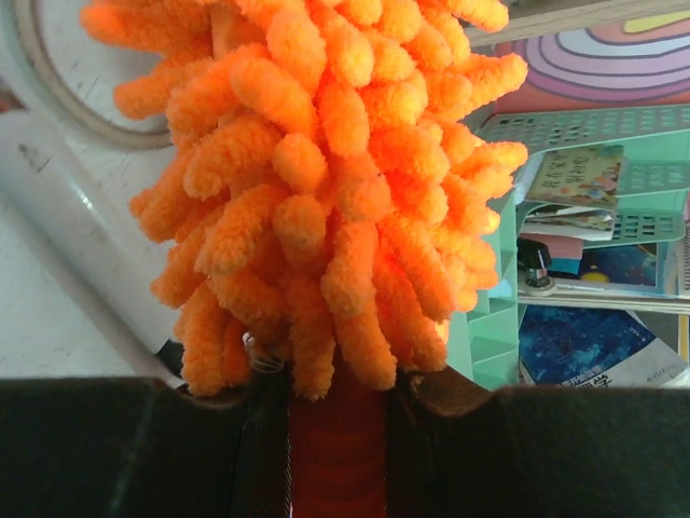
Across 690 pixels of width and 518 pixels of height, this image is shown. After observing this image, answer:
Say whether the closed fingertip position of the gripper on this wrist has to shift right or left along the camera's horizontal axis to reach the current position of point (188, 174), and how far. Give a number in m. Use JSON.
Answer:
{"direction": "left", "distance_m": 0.028}

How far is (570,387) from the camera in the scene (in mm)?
35

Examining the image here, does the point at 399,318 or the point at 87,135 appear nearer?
the point at 399,318

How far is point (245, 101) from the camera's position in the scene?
79 millimetres

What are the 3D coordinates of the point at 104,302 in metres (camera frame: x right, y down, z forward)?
(-0.114, 0.018, 0.201)

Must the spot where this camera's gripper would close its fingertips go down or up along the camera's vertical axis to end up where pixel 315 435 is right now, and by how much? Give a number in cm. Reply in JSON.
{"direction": "down", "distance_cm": 2.1}

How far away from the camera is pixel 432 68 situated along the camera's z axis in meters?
0.091

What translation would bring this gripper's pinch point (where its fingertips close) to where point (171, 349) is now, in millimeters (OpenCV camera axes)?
(-86, 26, 68)

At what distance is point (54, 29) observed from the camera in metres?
0.172

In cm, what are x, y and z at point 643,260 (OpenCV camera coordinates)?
(39.7, -0.4, 56.1)

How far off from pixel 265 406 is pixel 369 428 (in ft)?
0.118

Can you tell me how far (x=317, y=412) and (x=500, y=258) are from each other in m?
0.464

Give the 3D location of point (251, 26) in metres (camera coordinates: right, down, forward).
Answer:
(-0.018, -0.046, 0.082)

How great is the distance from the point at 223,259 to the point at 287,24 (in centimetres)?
4.4

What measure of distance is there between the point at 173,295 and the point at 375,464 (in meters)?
0.059

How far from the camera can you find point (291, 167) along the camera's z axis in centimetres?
7.9

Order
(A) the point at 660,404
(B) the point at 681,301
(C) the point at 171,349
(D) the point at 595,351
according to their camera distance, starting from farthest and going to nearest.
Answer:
(D) the point at 595,351 → (B) the point at 681,301 → (C) the point at 171,349 → (A) the point at 660,404

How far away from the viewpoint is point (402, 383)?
81 millimetres

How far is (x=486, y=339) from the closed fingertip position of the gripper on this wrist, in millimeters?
500

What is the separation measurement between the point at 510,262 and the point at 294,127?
1.592ft

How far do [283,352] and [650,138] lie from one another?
669mm

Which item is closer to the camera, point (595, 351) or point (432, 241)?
point (432, 241)

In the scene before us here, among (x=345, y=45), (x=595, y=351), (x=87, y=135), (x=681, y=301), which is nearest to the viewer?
(x=345, y=45)

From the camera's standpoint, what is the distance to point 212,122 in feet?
0.270

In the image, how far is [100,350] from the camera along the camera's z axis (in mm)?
204

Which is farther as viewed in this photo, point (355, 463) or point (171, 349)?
point (171, 349)

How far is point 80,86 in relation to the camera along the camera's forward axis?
0.183 m
